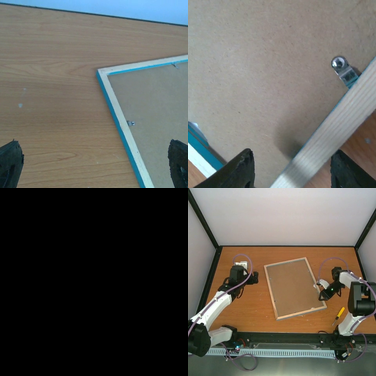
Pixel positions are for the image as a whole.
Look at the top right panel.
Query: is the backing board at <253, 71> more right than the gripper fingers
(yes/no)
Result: No.
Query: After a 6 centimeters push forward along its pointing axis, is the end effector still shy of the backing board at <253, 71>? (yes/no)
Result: No.
